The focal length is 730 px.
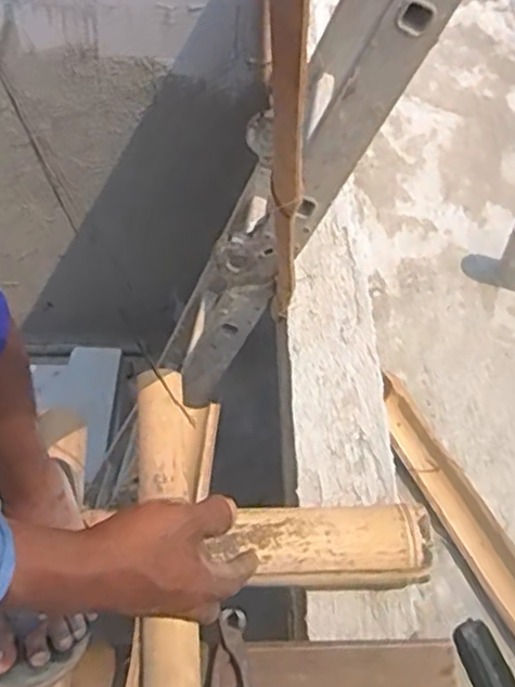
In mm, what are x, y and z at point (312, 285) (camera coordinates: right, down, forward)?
(87, -92, 1148)

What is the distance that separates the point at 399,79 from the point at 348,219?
489 millimetres

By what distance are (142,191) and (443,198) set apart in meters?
1.523

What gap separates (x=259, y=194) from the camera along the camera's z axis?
4.042 feet

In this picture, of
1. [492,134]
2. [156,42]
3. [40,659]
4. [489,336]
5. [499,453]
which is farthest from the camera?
[156,42]

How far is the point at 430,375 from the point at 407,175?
0.489m

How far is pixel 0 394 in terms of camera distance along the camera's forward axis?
0.549 metres

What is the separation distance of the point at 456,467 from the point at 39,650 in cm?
58.1

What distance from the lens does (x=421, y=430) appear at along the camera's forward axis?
102.3cm

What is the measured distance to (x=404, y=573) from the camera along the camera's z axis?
0.812m

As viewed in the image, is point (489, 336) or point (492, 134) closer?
point (489, 336)

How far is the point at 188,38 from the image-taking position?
2.354m

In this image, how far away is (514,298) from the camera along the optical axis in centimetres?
122.8

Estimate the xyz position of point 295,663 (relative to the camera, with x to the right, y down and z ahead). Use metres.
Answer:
(0.038, 0.320, 0.735)

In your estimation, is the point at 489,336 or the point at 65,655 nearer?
the point at 65,655

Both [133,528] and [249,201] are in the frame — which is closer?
[133,528]

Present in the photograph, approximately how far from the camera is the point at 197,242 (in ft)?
8.814

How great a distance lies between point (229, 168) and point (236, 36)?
1.458 feet

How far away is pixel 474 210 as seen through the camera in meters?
1.368

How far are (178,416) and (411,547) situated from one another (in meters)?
0.298

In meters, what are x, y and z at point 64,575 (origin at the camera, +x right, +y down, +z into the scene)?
(-0.098, 0.119, 0.371)

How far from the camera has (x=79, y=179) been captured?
8.624 feet

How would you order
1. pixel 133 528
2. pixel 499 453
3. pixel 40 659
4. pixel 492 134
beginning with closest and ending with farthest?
pixel 133 528
pixel 40 659
pixel 499 453
pixel 492 134
